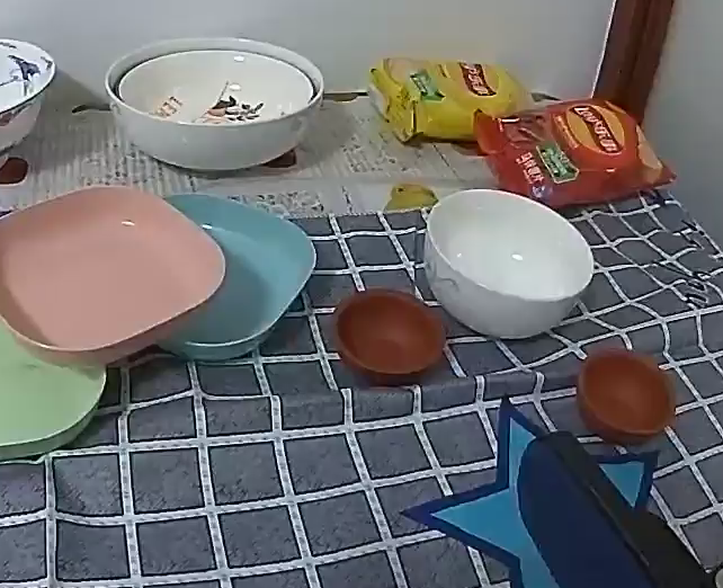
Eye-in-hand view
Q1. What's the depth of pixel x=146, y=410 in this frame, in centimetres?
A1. 37 centimetres.

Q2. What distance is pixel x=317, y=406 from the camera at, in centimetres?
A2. 39 centimetres.

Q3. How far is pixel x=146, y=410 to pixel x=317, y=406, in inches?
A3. 4 inches.

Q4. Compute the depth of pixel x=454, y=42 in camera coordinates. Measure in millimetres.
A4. 764 millimetres.

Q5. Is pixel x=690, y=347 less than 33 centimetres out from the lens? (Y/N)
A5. N.

